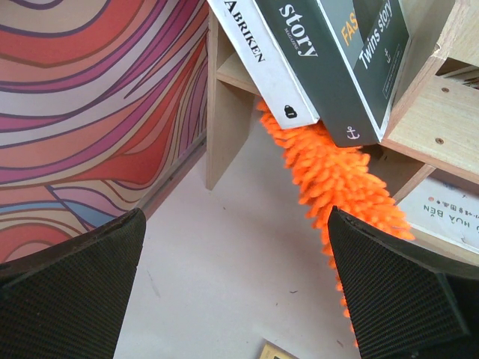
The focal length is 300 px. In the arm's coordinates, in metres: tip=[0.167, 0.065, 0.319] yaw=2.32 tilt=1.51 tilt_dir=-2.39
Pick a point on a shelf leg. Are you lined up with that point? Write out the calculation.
Shelf leg: pixel (228, 127)
Where the gripper would land if lowered straight down: (214, 327)
Offset right in the picture ≈ 0.004 m
Offset up in the picture ≈ 0.261 m
Picture right, in the arm's axes = (cos(yaw), sin(yaw)) = (cos(2.32), sin(2.32)) = (-0.681, 0.732)
Picture up, in the arm's axes = (-sin(yaw), cos(yaw)) = (-0.732, -0.681)
Move = offset right * picture right + offset up * picture up = 0.004 * (-0.681, 0.732) + 0.261 * (-0.732, -0.681) = (-0.194, -0.175) m
Target = tip + move = (0.167, 0.065) + (-0.194, -0.175) = (-0.027, -0.110) m
Length of the move = sqrt((-0.194)^2 + (-0.175)^2) = 0.261 m
Lined up (within 0.02 m)? 0.261 >= 0.02, so no
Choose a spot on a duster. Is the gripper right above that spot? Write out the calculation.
Duster: pixel (337, 179)
Where the gripper would land if lowered straight down: (214, 327)
Offset right in the picture ≈ 0.100 m
Offset up in the picture ≈ 0.086 m
Picture right, in the arm's axes = (cos(yaw), sin(yaw)) = (cos(2.32), sin(2.32)) = (-0.681, 0.732)
Picture up, in the arm's axes = (-sin(yaw), cos(yaw)) = (-0.732, -0.681)
Move = offset right * picture right + offset up * picture up = 0.100 * (-0.681, 0.732) + 0.086 * (-0.732, -0.681) = (-0.131, 0.015) m
Target = tip + move = (0.167, 0.065) + (-0.131, 0.015) = (0.036, 0.080) m
Length of the move = sqrt((-0.131)^2 + 0.015^2) = 0.132 m
Lined up (within 0.02 m)? 0.132 >= 0.02, so no
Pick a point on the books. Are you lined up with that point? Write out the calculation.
Books: pixel (314, 60)
Where the gripper would land if lowered straight down: (214, 327)
Offset right in the picture ≈ 0.056 m
Offset up in the picture ≈ 0.124 m
Picture right, in the arm's axes = (cos(yaw), sin(yaw)) = (cos(2.32), sin(2.32)) = (-0.681, 0.732)
Picture up, in the arm's axes = (-sin(yaw), cos(yaw)) = (-0.732, -0.681)
Move = offset right * picture right + offset up * picture up = 0.056 * (-0.681, 0.732) + 0.124 * (-0.732, -0.681) = (-0.129, -0.043) m
Target = tip + move = (0.167, 0.065) + (-0.129, -0.043) = (0.038, 0.022) m
Length of the move = sqrt((-0.129)^2 + (-0.043)^2) = 0.136 m
Lined up (within 0.02 m)? 0.136 >= 0.02, so no
